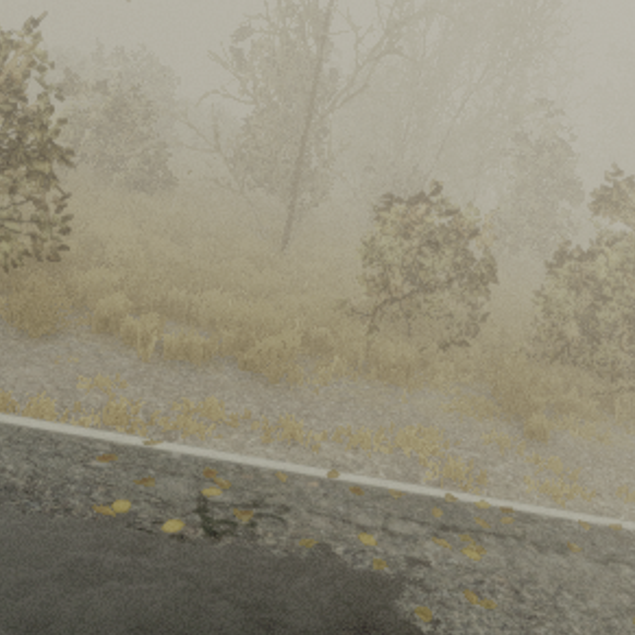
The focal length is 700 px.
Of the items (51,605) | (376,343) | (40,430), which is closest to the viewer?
(51,605)

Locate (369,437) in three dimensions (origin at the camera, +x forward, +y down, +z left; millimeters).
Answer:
(6770, 1140, -546)

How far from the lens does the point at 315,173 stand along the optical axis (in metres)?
18.4

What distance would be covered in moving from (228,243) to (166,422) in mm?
6983

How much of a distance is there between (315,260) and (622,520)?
8.18 m

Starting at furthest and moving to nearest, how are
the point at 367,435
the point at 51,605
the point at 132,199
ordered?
the point at 132,199
the point at 367,435
the point at 51,605

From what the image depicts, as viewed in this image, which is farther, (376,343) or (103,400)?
(376,343)

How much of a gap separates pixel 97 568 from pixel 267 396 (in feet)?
11.4

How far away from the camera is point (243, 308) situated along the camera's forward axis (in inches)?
331

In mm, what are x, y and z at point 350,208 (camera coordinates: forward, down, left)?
(22334, -3525, -1173)

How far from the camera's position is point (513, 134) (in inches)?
679

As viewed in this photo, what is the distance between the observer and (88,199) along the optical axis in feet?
46.8

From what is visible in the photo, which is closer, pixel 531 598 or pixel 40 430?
pixel 531 598

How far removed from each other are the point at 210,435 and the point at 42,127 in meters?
4.06

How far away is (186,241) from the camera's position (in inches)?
544

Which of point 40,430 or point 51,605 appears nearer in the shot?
point 51,605

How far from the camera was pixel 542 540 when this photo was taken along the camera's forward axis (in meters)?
5.35

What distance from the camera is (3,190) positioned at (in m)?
8.48

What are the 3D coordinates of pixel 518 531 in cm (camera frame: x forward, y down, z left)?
(543, 169, -162)

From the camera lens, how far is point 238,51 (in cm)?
1718

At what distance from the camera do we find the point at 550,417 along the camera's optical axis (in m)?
8.54

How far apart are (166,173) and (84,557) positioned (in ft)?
44.5

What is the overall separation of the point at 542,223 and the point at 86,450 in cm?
1376
